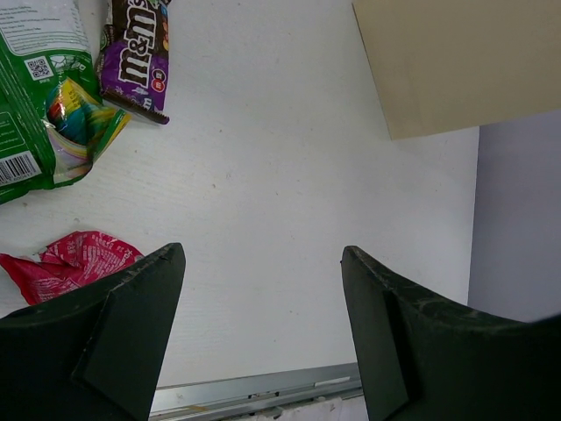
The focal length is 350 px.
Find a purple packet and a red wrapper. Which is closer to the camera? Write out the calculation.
Purple packet: at (133, 61), depth ≈ 26.9 cm
Red wrapper: at (82, 258), depth ≈ 23.5 cm
Compare the depths: 23.5 < 26.9
Closer to the camera: red wrapper
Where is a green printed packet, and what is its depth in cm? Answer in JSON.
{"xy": [57, 127], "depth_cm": 22.2}
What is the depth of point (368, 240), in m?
0.51
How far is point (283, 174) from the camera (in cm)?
39.8
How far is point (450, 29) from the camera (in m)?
0.43
